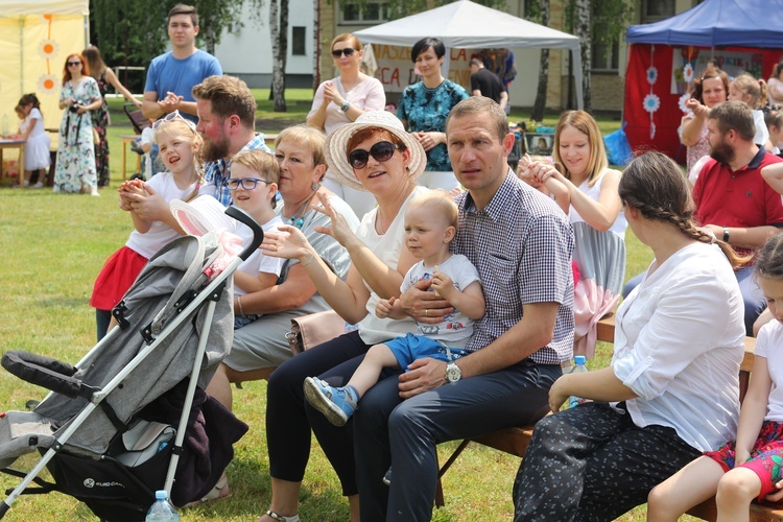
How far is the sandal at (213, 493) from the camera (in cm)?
422.7
